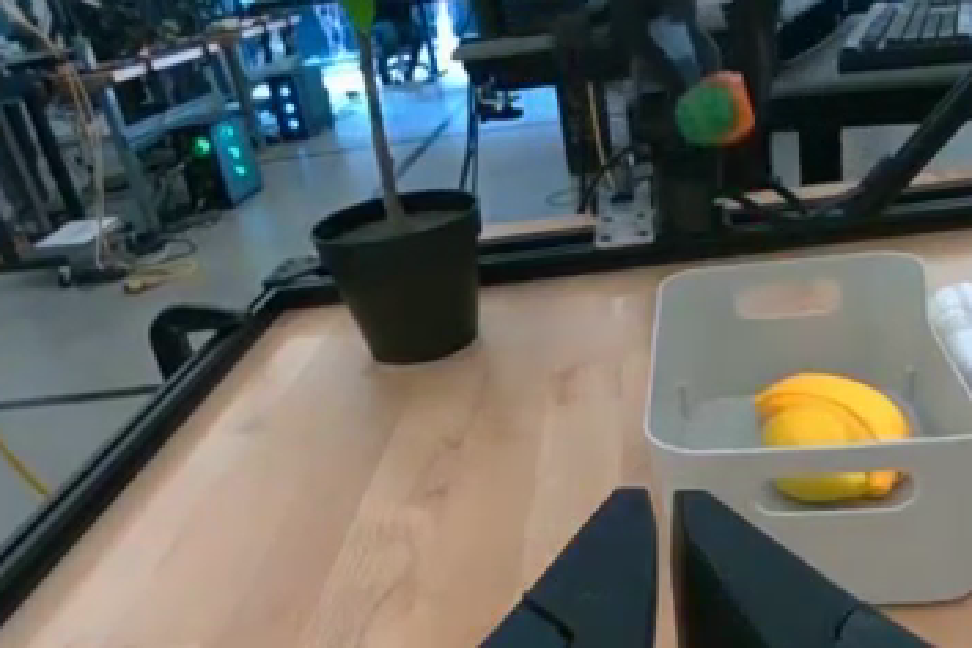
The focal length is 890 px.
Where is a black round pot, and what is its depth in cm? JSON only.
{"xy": [405, 273], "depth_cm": 60.0}
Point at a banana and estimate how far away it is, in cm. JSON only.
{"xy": [819, 410], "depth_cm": 42.3}
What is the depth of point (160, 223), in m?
4.072
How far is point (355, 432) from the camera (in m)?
0.556
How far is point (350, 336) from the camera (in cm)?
69.9
